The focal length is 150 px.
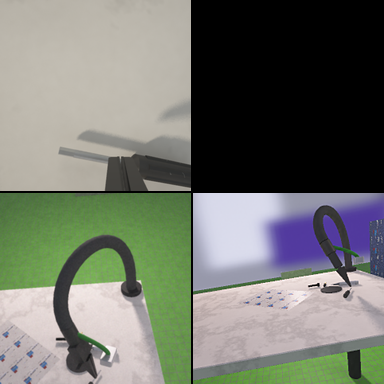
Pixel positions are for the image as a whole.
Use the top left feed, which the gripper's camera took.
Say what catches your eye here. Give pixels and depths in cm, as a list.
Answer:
- screwdriver (148,167): 9.7 cm

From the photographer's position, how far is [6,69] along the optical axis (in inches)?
3.94

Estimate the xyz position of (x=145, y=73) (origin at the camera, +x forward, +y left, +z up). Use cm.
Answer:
(11.5, -4.0, 1.7)

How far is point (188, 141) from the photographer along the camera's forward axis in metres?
0.12

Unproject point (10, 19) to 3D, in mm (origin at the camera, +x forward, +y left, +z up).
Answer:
(101, 56, 50)

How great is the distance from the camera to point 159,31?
0.12 meters

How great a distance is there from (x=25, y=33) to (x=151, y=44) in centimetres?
9.3

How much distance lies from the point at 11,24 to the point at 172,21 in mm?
122

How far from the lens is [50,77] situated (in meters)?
0.10

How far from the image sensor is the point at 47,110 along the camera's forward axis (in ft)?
0.34

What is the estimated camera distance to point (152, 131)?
0.12 metres

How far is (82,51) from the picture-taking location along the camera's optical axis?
0.11m

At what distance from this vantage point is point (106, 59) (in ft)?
0.36
